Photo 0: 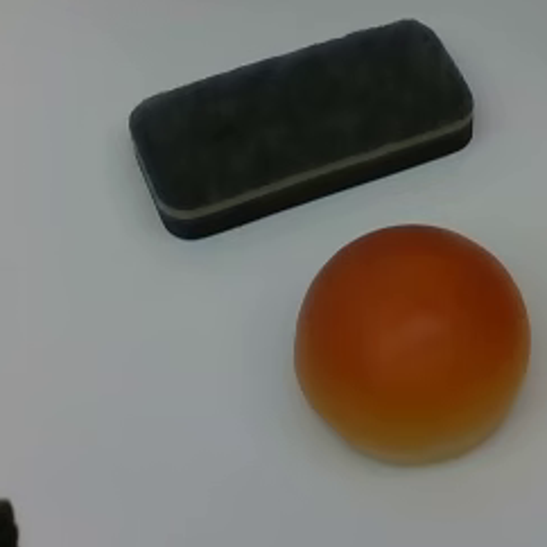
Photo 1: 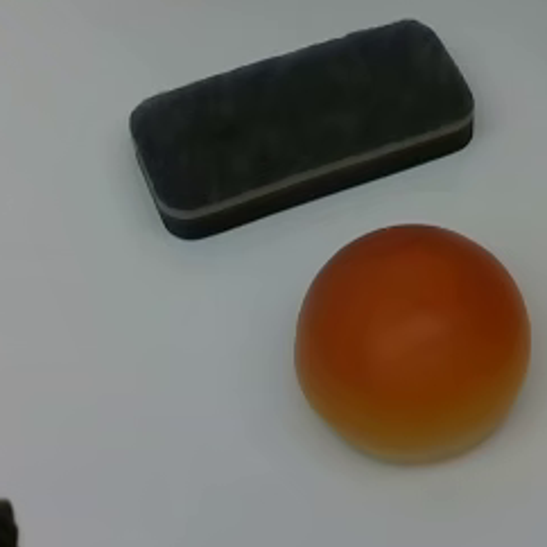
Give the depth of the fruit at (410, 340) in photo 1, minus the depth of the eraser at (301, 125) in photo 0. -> -8.1 cm
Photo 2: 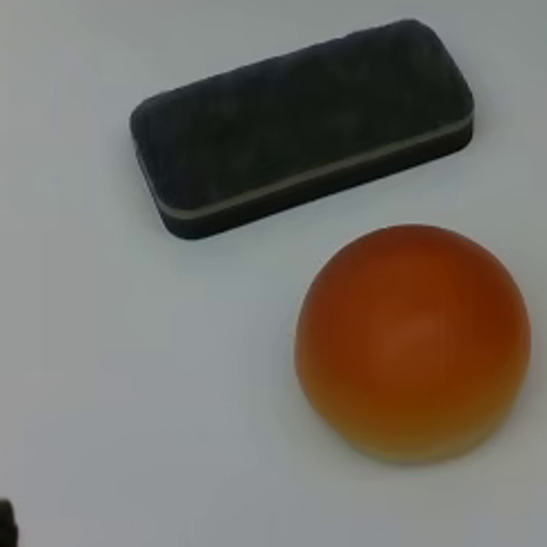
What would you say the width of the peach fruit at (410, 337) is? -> Around 6.1 cm
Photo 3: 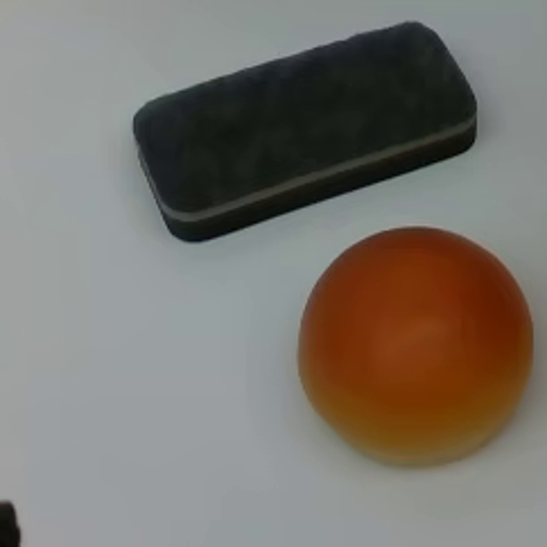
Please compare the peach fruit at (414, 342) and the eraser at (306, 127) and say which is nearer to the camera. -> The peach fruit
